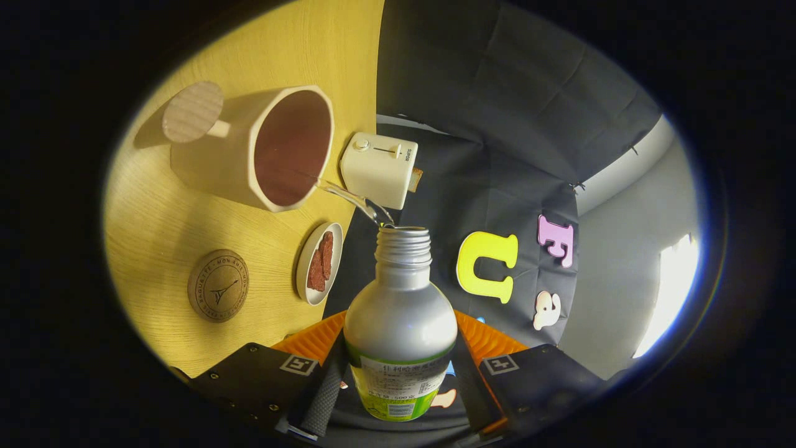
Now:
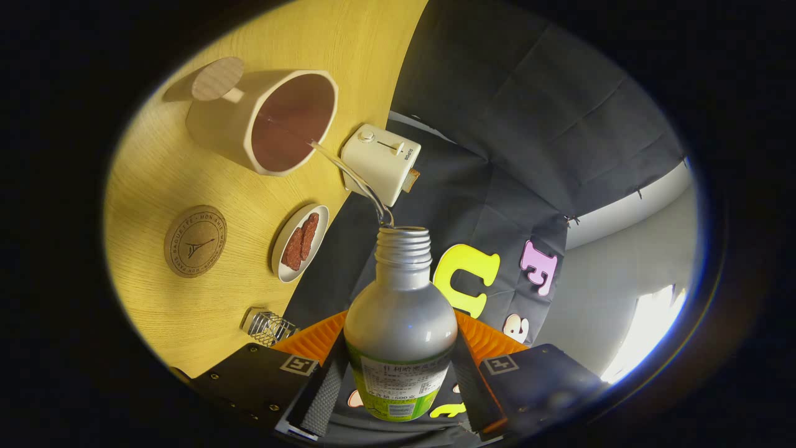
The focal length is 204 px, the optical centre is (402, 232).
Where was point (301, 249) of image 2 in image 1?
[323, 269]
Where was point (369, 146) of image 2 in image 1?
[366, 154]
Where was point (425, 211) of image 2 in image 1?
[433, 206]
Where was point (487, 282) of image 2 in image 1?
[510, 264]
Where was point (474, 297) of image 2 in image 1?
[500, 282]
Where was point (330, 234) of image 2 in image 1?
[346, 249]
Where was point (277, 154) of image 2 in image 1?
[284, 185]
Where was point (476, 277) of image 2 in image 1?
[498, 261]
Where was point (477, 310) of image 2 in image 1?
[506, 294]
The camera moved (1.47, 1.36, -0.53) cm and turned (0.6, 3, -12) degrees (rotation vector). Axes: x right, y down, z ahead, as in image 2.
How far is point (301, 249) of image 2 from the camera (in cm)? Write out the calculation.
Same point in image 1: (323, 269)
Lens distortion: too large to triangulate
Depth by eye ≈ 39.8 cm
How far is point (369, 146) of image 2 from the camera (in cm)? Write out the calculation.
Same point in image 1: (366, 154)
Lens distortion: too large to triangulate
Depth by eye ≈ 41.3 cm
